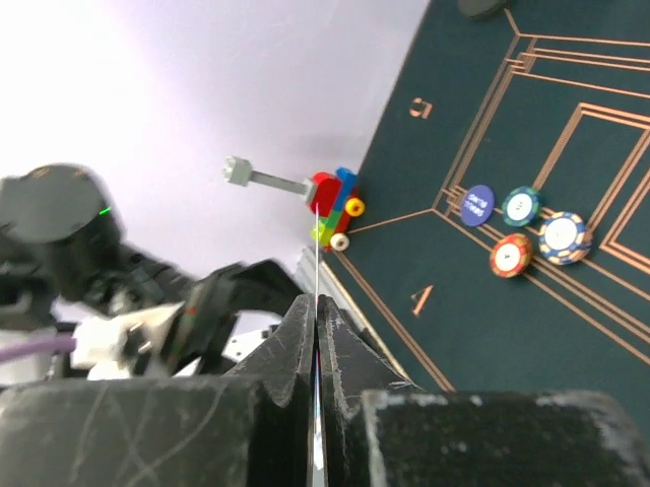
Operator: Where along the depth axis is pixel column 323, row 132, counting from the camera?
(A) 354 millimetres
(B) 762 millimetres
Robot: B
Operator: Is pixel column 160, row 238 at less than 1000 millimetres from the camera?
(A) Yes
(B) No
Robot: A
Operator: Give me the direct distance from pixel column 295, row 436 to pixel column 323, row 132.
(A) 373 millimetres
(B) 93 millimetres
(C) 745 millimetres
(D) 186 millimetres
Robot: C
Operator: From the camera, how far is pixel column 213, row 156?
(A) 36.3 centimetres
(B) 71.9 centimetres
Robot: B
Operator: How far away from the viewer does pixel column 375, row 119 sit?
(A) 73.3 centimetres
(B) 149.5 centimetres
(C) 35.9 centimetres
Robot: A
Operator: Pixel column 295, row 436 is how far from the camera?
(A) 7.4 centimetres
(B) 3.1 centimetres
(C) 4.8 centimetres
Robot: C
